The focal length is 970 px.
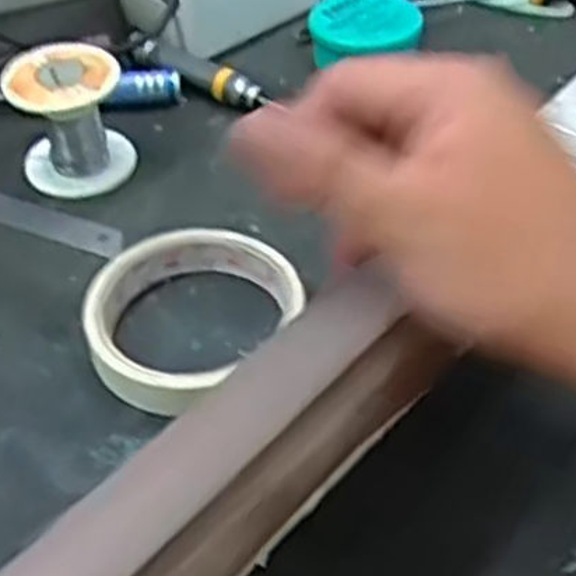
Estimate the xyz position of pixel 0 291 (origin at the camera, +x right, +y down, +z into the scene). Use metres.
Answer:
(-0.129, 0.001, 0.450)

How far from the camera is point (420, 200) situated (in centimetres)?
29.0

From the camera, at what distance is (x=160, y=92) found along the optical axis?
532 mm

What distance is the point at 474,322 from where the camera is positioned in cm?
29.4

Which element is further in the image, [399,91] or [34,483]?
[34,483]

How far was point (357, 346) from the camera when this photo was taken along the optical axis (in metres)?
0.295

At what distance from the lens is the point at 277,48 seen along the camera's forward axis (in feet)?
1.893

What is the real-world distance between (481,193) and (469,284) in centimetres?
2.8

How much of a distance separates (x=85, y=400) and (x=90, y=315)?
0.035 meters

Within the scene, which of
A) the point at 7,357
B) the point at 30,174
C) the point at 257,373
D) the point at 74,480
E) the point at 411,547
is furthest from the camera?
the point at 30,174

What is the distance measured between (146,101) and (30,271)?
0.414 ft

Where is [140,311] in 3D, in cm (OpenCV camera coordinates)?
(-6.5, 1.0, 43.7)

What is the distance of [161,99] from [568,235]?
0.981 feet

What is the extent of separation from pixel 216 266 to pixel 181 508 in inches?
7.63

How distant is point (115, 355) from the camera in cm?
39.4

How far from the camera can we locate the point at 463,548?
0.344m

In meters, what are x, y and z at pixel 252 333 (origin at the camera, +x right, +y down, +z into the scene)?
(-0.015, 0.020, 0.425)

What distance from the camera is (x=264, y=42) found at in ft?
1.911

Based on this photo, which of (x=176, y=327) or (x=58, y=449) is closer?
(x=58, y=449)

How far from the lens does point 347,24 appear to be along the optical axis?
0.537 meters

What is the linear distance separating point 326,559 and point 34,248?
0.220 metres

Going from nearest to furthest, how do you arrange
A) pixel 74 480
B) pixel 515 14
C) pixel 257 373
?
pixel 257 373 < pixel 74 480 < pixel 515 14

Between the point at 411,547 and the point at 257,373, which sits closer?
the point at 257,373
